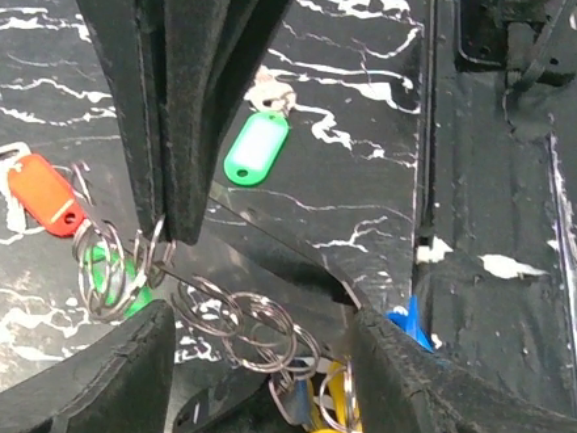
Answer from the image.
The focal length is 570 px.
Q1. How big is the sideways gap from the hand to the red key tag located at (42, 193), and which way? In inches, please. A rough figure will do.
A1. Left 4 in

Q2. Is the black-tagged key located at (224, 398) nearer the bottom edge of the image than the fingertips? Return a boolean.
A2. True

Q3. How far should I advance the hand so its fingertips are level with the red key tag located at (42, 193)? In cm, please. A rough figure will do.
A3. 10 cm

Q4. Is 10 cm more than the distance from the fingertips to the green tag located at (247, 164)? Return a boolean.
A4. False

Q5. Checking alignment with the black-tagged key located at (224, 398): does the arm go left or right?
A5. Left

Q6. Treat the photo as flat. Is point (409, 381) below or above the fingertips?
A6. Below

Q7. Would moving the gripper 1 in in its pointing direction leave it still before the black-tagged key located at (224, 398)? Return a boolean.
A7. False

